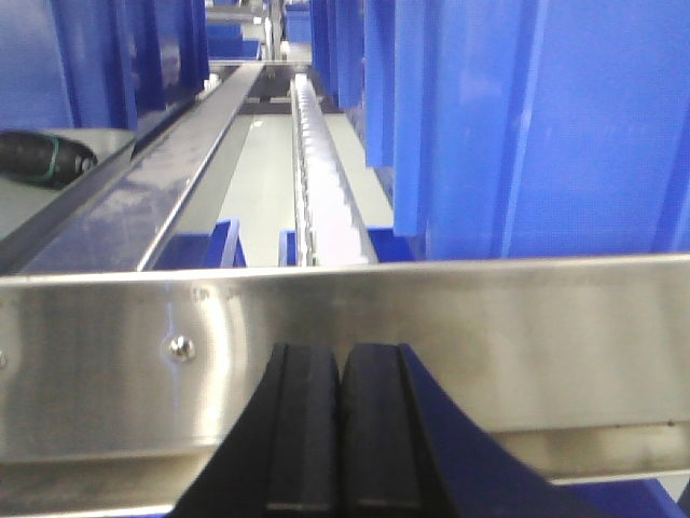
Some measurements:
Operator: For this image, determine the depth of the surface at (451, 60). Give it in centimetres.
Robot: Estimated at 19.1 centimetres.
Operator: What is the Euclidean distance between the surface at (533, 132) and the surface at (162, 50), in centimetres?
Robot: Around 44.4 centimetres.
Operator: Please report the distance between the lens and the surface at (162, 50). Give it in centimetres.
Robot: Roughly 53.1 centimetres.
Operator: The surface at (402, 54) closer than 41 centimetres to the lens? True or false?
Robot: true
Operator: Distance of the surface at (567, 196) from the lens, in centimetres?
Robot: About 20.5 centimetres from the camera.
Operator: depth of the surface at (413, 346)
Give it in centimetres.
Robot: I'd say 19.2 centimetres.
